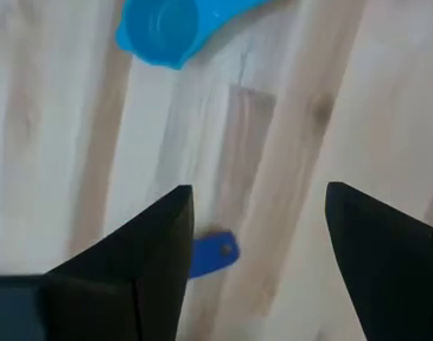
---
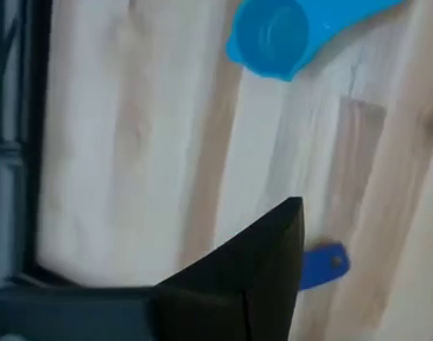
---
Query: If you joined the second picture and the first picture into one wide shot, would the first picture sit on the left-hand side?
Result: no
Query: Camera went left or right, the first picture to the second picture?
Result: left
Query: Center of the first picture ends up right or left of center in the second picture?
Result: right
